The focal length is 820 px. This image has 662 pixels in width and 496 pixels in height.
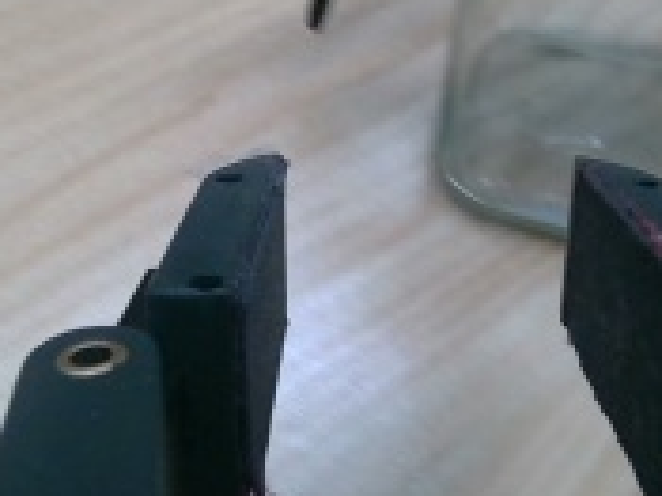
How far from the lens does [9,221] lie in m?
0.168

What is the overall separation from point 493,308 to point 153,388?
0.336 feet

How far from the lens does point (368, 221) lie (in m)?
0.171

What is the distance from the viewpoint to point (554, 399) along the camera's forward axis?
148 mm

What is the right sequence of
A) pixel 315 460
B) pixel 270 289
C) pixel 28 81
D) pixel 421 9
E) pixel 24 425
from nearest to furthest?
pixel 24 425, pixel 270 289, pixel 315 460, pixel 28 81, pixel 421 9

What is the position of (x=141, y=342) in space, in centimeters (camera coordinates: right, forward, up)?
(-1.6, 7.3, -0.8)

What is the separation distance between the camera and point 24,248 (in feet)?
0.539

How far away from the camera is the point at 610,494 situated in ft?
0.454

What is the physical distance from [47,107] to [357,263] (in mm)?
81

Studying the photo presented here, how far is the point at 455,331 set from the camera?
0.511ft

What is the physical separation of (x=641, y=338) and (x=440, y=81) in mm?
123

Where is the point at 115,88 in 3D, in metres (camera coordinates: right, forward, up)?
(-0.051, 0.191, 0.037)

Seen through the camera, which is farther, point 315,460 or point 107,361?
point 315,460

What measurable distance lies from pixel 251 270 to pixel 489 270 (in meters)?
0.093

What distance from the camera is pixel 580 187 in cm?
9.8

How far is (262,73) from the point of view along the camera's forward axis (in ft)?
0.643

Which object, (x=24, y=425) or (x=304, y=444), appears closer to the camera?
(x=24, y=425)
